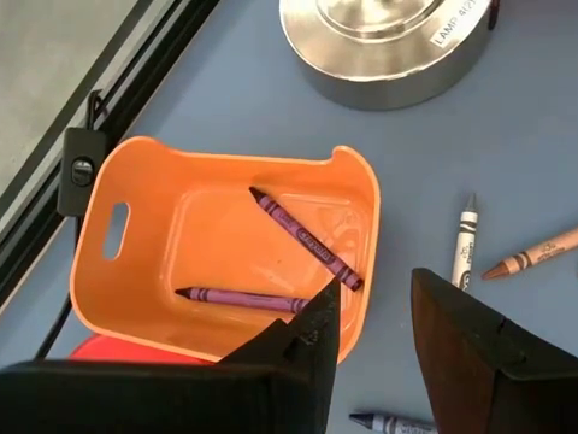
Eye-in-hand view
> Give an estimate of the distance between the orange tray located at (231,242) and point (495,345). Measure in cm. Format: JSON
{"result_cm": 20.3}
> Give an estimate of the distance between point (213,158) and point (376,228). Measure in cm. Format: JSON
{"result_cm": 11.0}
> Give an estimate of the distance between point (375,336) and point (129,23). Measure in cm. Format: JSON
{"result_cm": 175.0}
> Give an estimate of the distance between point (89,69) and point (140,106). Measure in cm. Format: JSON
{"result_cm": 155.8}
